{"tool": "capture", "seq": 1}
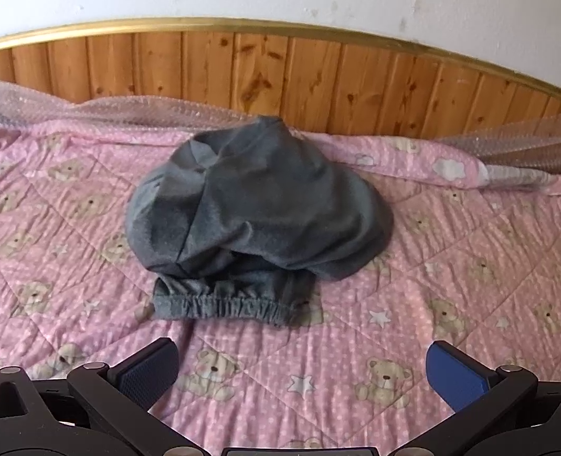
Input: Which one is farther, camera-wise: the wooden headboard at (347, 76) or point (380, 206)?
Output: wooden headboard at (347, 76)
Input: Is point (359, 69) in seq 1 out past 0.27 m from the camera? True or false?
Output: true
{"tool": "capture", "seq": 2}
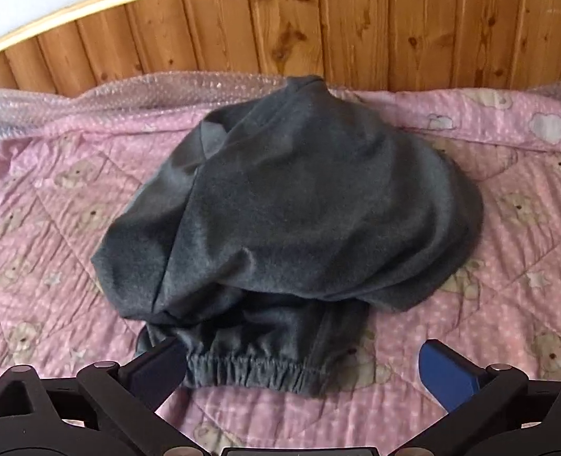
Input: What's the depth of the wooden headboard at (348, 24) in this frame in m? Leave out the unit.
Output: 0.485
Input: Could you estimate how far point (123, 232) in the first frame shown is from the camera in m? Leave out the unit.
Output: 0.524
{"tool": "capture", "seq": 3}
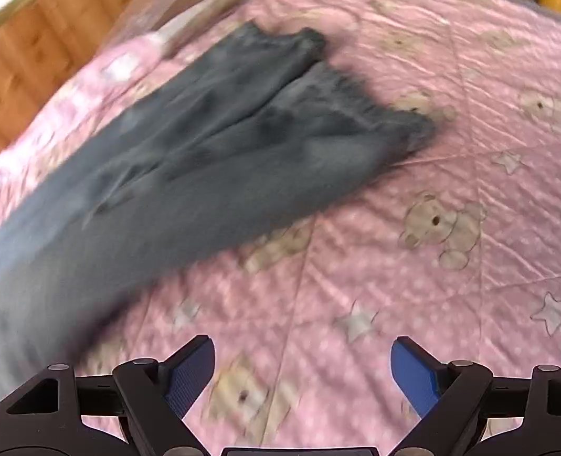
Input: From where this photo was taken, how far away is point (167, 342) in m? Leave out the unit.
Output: 0.276
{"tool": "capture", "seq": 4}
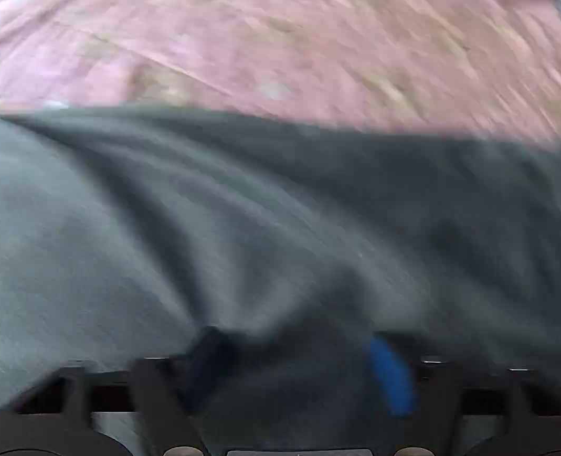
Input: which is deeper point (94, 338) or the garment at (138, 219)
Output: garment at (138, 219)
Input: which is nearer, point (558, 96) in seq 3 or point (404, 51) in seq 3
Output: point (558, 96) in seq 3
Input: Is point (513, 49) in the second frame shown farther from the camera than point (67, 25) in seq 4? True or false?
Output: true
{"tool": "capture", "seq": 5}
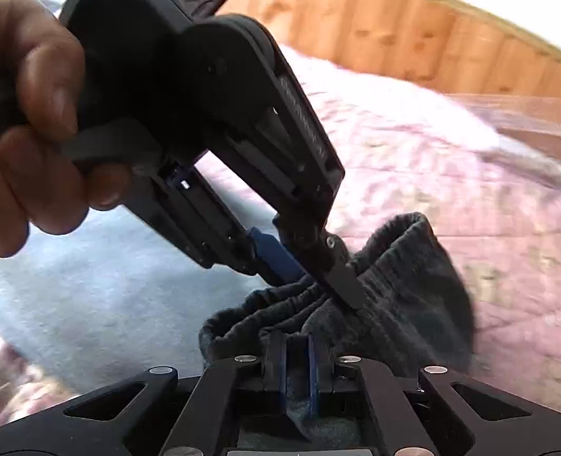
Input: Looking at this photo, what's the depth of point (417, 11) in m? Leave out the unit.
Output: 0.593
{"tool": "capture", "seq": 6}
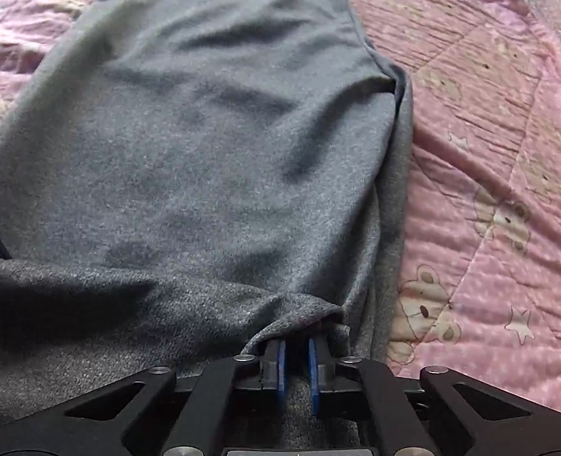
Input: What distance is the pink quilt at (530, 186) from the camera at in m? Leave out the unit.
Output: 0.317
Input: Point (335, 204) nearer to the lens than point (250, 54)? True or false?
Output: true
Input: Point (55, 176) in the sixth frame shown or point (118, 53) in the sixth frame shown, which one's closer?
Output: point (55, 176) in the sixth frame shown
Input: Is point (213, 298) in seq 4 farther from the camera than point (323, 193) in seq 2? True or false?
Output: false
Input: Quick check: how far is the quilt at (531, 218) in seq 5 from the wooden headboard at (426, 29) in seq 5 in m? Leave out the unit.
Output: 0.374
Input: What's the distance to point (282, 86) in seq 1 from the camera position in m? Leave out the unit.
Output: 0.692
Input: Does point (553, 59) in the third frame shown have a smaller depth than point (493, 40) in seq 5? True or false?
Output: true
